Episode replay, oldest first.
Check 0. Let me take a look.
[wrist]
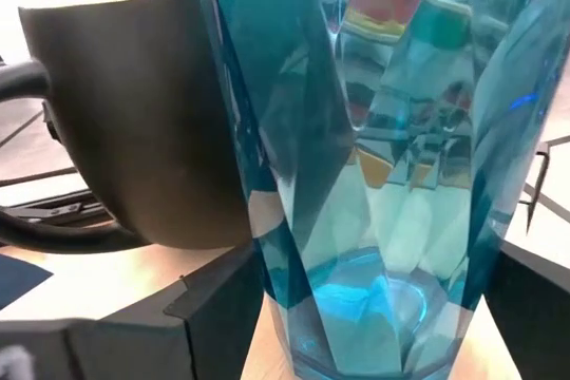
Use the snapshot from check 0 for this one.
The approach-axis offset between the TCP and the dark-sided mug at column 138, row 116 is two centimetres.
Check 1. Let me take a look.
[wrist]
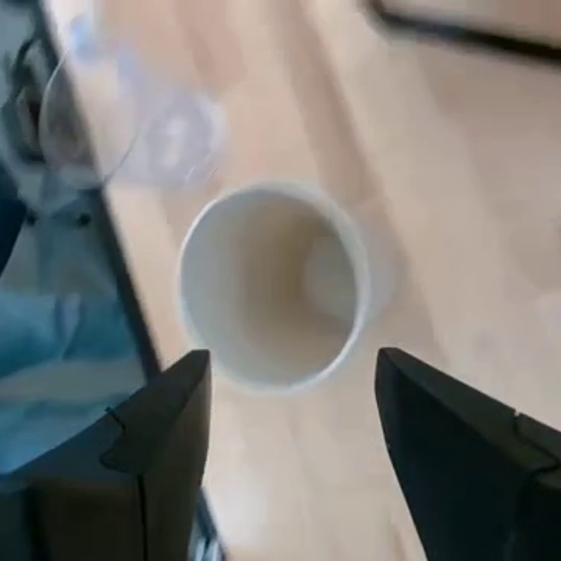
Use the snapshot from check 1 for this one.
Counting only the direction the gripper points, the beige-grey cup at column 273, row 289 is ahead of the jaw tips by fourteen centimetres.
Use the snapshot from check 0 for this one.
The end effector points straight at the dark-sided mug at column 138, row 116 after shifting eight centimetres left and four centimetres up.
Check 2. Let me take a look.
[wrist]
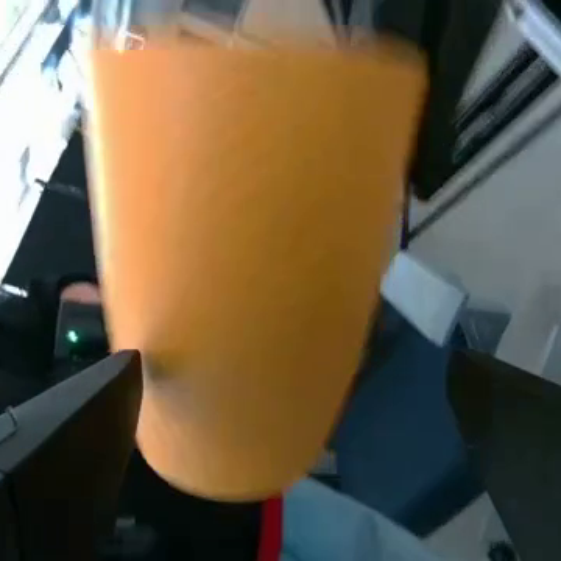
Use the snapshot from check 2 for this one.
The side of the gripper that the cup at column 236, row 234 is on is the left.
